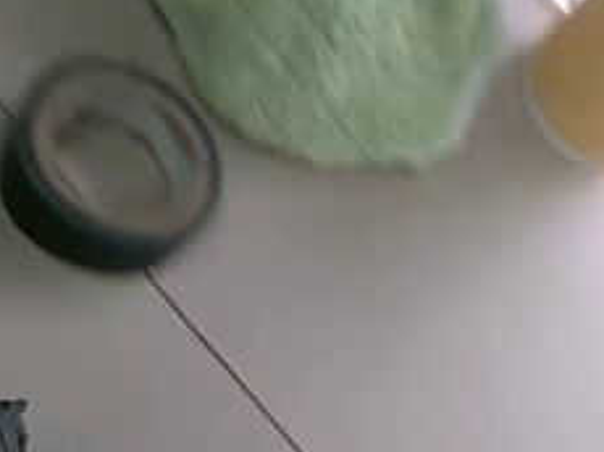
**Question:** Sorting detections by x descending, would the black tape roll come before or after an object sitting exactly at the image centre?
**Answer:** after

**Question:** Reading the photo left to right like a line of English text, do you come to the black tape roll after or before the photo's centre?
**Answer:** before

